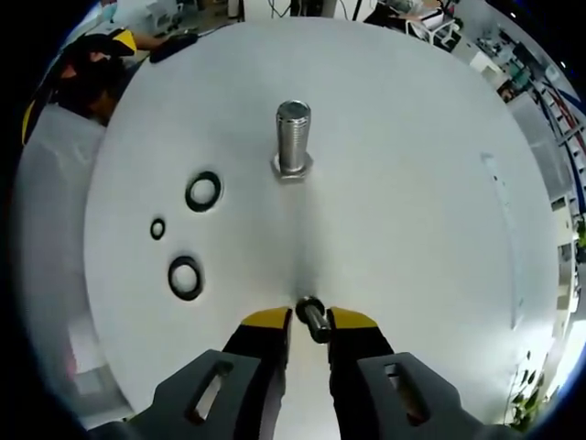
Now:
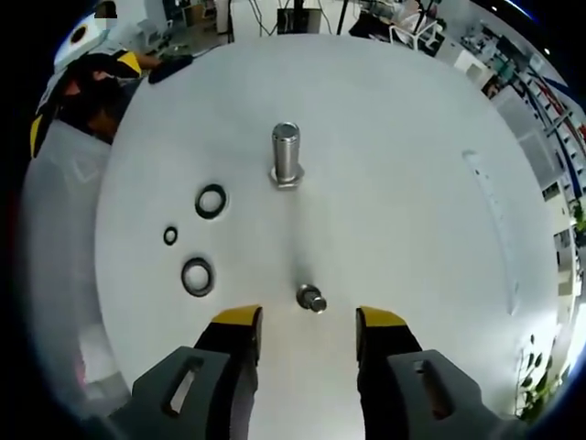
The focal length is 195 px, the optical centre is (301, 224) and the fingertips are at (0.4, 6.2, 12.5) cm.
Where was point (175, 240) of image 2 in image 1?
[163, 234]
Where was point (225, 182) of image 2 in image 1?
[221, 170]
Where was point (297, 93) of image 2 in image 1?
[307, 75]
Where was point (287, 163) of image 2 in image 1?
[293, 150]
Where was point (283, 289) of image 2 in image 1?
[280, 295]
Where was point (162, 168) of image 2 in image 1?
[155, 152]
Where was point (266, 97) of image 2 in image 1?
[273, 78]
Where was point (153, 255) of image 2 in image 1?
[139, 250]
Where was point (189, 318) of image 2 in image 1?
[176, 324]
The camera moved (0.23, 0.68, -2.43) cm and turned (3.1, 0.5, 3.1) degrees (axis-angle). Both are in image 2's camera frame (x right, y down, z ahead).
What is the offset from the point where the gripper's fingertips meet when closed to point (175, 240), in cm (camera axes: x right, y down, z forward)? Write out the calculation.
Match in image 1: (163, 234)
Lens distortion: too large to triangulate
Depth ≈ 15.8 cm
Right of the camera ≈ -12.0 cm
Down from the camera ≈ 1.6 cm
From the fingertips = (right, down, depth) − fingertips = (-12.0, 1.6, 15.8) − (0.4, 6.2, 12.5) = (-12.4, -4.6, 3.3) cm
Between the fingers? no
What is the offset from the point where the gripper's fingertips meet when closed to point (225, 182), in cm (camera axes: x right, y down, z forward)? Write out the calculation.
Match in image 1: (221, 170)
Lens distortion: small
With the camera's turn undone = (221, 170) rotated by (-3.1, -0.5, -3.1) degrees = (218, 185)
Shift in x = 218 − 225 = -7 px, too small to triangulate
Depth ≈ 17.8 cm
Right of the camera ≈ -7.4 cm
Down from the camera ≈ -4.0 cm
From the fingertips = (right, down, depth) − fingertips = (-7.4, -4.0, 17.8) − (0.4, 6.2, 12.5) = (-7.8, -10.2, 5.3) cm
Between the fingers? no
